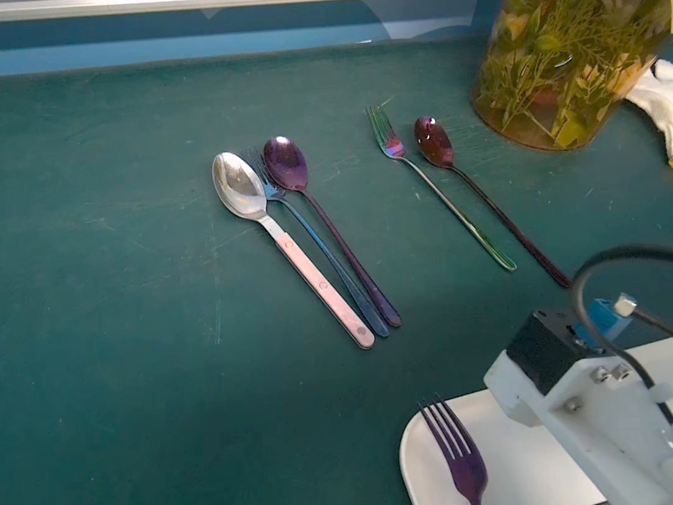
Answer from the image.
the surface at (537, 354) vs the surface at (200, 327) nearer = surface at (537, 354)
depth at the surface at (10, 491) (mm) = 218
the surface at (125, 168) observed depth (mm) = 380
